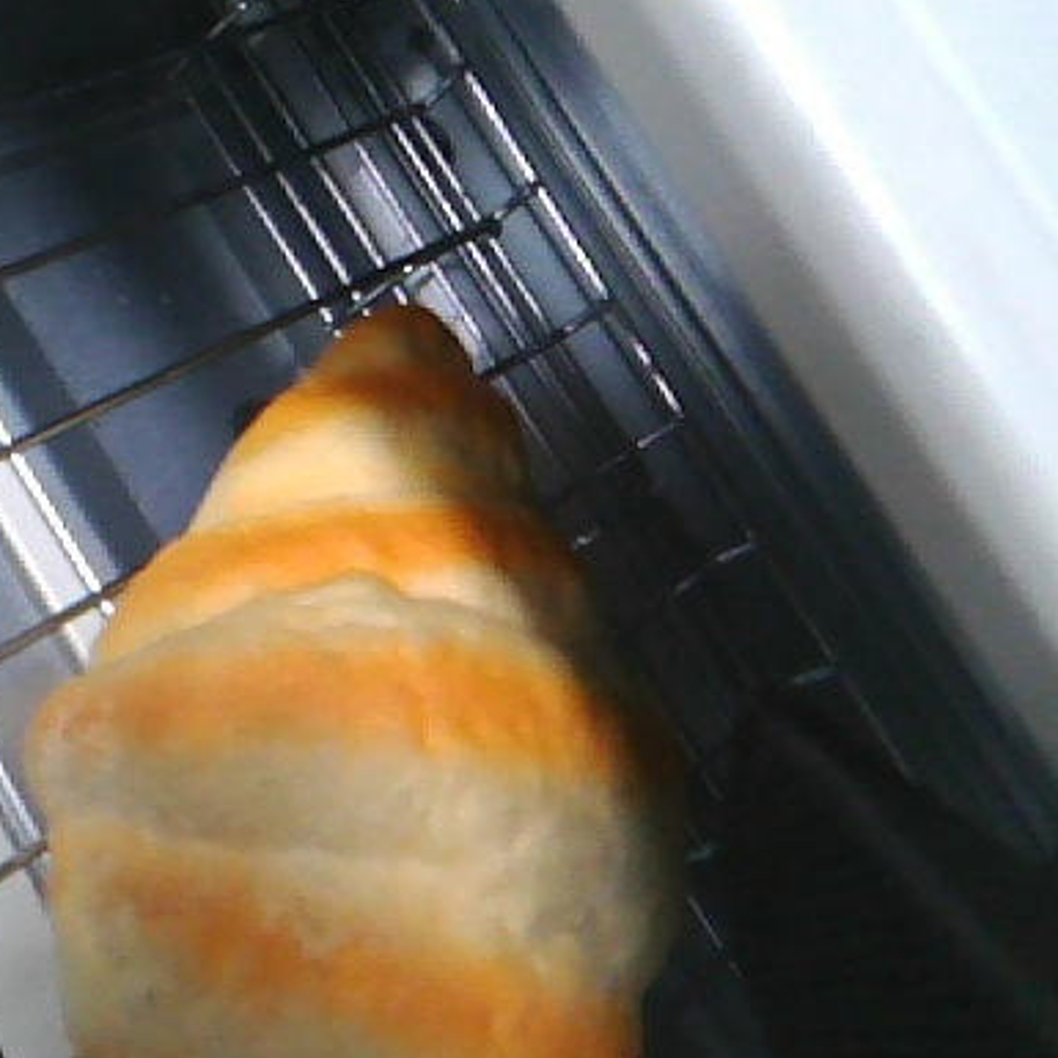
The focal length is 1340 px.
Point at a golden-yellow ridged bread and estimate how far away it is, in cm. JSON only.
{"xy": [350, 784], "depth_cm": 13.6}
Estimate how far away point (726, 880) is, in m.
0.118
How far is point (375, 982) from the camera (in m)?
0.132
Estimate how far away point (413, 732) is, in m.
0.136
